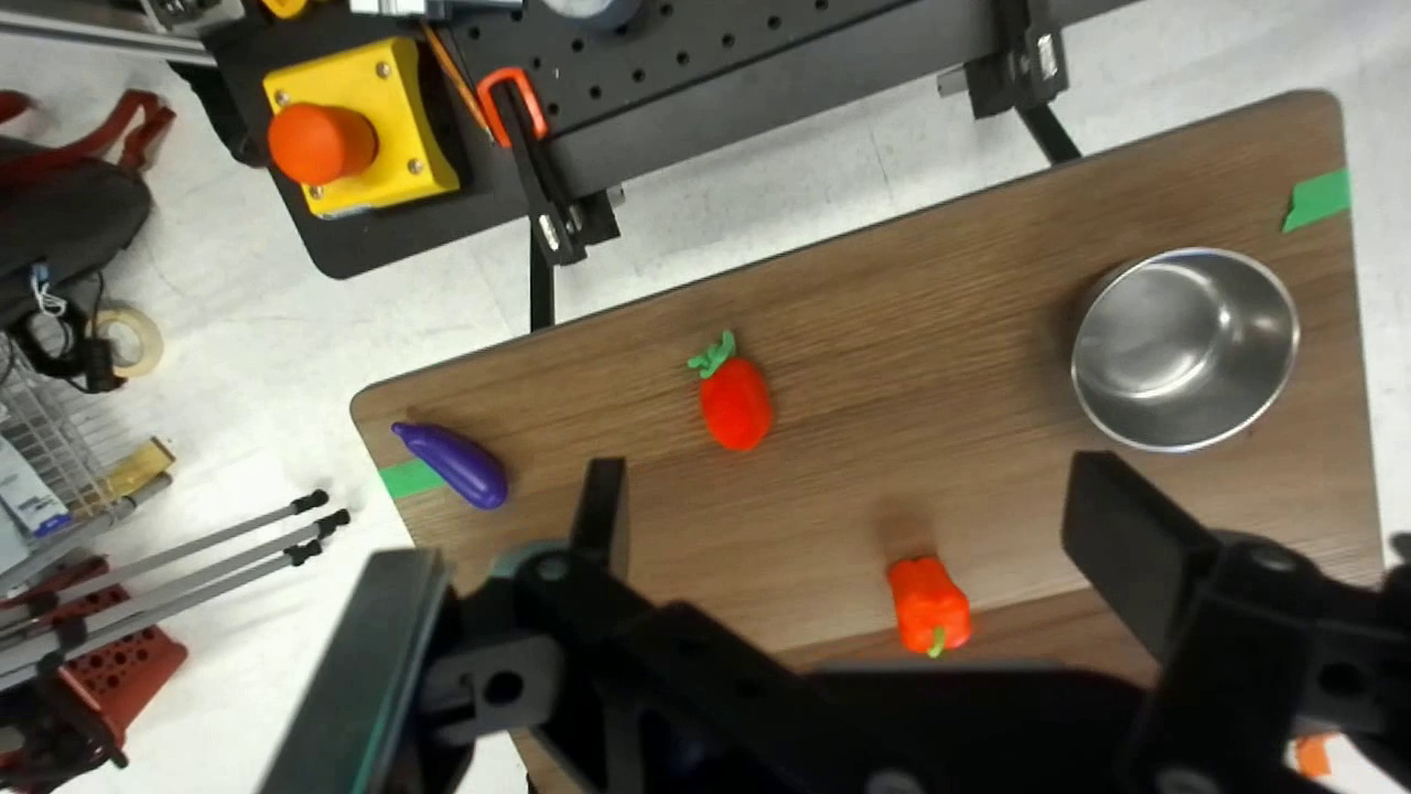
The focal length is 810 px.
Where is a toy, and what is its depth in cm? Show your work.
Position in the image: (736, 411)
Opposite edges: (716, 345), (750, 448)
Apparent size = √((750 − 716)² + (448 − 345)²) = 108 px
Actual size ≈ 6.6 cm
Distance = focal length × actual size / apparent size = 810 × 6.6 / 108 = 49.5 cm
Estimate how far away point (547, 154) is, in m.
0.463
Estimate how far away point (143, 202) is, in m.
1.240
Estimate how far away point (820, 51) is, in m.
0.436
